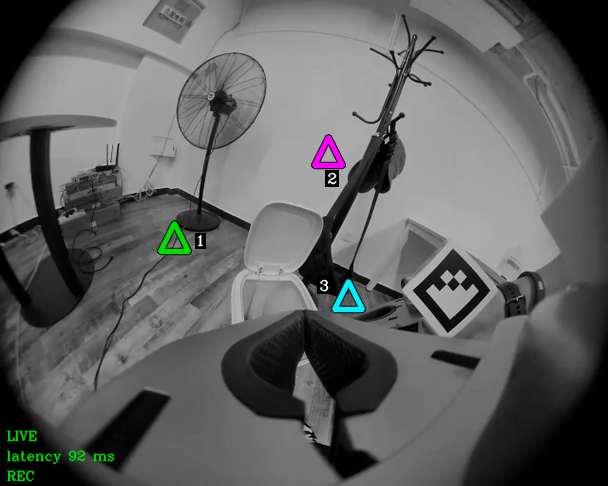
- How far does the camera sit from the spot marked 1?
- That's 90.9cm.
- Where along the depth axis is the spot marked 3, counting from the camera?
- That's 114.6cm.
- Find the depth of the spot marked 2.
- Depth: 106.0cm.
